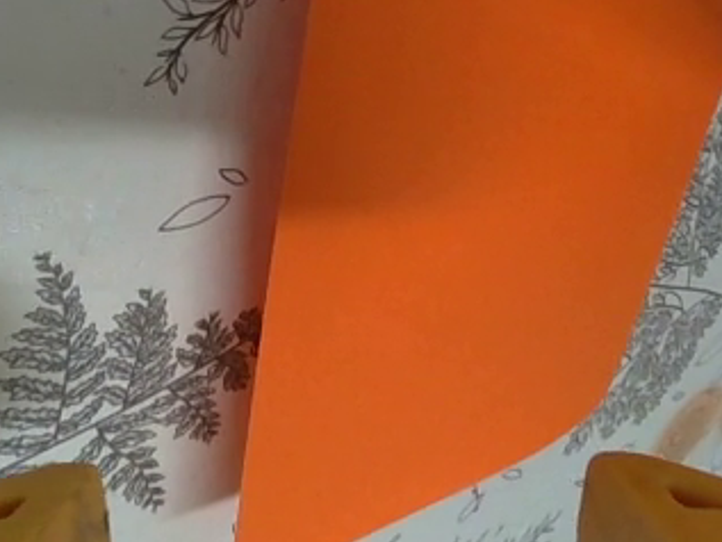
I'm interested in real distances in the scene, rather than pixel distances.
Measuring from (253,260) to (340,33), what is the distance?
0.106 feet

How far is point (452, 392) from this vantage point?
159 millimetres

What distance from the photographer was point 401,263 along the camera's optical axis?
0.429 ft

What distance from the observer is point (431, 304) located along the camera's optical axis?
14.0 cm

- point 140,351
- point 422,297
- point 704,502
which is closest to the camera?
point 704,502

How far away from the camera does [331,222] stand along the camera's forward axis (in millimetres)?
118

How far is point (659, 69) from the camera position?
0.145 meters

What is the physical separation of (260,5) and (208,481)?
0.233ft

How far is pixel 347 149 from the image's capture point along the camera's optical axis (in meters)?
0.113

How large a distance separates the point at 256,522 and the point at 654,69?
9.6 centimetres

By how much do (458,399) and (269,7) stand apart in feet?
0.282

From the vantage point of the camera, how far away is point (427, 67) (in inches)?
4.41

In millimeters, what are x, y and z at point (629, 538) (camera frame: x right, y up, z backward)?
(24, -24, -84)

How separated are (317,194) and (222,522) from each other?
57mm

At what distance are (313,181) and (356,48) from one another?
1.8 centimetres

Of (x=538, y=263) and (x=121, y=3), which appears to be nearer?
(x=121, y=3)

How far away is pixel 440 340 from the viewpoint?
14.8cm

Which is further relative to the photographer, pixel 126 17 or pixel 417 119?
pixel 417 119

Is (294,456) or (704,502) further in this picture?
(294,456)

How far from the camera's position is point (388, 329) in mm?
137

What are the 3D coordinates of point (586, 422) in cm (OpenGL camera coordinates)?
(5.1, -3.4, -21.0)

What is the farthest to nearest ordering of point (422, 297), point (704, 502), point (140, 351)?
point (422, 297), point (140, 351), point (704, 502)

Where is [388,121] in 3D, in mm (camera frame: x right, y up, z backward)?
(3, 19, -114)
